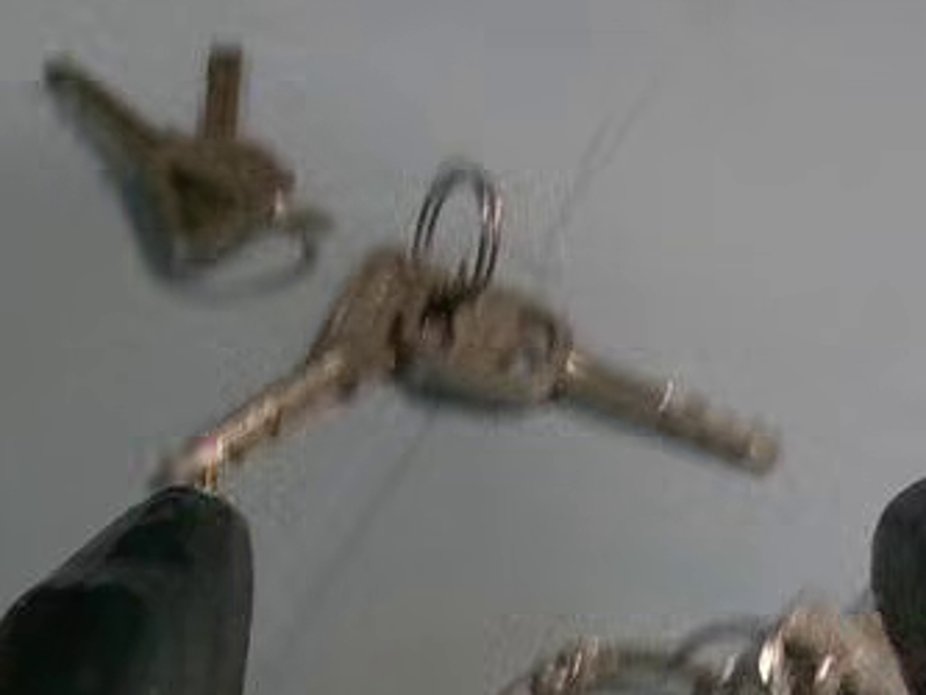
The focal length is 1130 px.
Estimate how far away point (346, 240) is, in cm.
16.7
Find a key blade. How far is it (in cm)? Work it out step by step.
Position in the image: (654, 404)
Edge pixels: (564, 370), (777, 451)
Size in pixels = √((777 - 564)² + (451 - 370)²) = 228 px
True size ≈ 3.1 cm
Distance = focal length × true size / size in pixels = 1130 × 3.1 / 228 = 15.4 cm
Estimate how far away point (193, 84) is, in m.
0.188
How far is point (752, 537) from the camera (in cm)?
14.1
